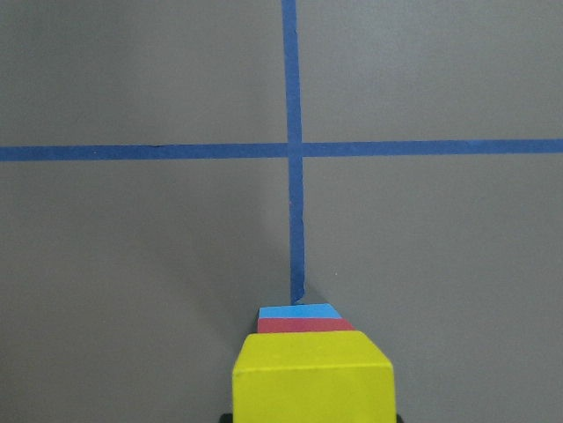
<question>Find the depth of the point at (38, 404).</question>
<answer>273 mm.</answer>
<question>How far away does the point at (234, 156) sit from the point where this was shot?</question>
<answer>283 mm.</answer>
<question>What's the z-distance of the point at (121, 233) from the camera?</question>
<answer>279 mm.</answer>
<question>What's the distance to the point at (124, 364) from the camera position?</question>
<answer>276 mm.</answer>
